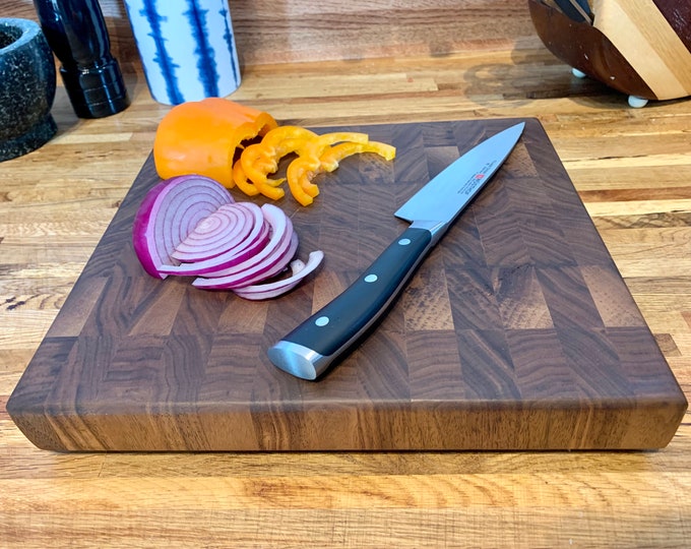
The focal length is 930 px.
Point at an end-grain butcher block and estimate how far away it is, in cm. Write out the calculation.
Location: (414, 373)
Opposite edges: (27, 368), (632, 302)
Span in pixels = √((632 − 27)² + (368 − 302)²) = 609 px
True span ≈ 34.1 cm
Distance from the camera = focal length × true span / span in pixels = 930 × 34.1 / 609 = 52.1 cm
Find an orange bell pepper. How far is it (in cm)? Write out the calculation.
Location: (206, 137)
Opposite edges: (153, 157), (270, 115)
Span in pixels = √((270 − 153)² + (157 − 115)²) = 124 px
True span ≈ 8.7 cm
Distance from the camera = focal length × true span / span in pixels = 930 × 8.7 / 124 = 65.2 cm
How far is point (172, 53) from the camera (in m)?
0.86
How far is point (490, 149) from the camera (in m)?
0.67
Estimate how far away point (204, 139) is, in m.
0.65
